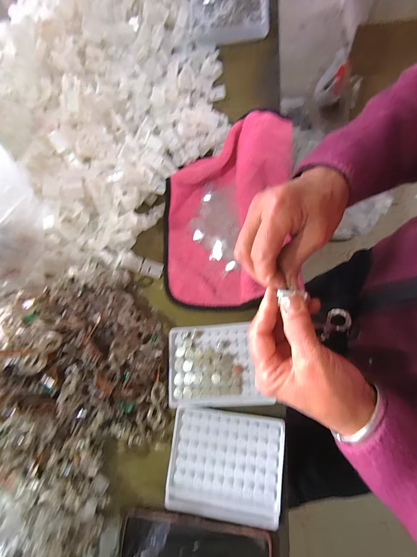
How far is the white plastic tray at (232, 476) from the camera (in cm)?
29.7
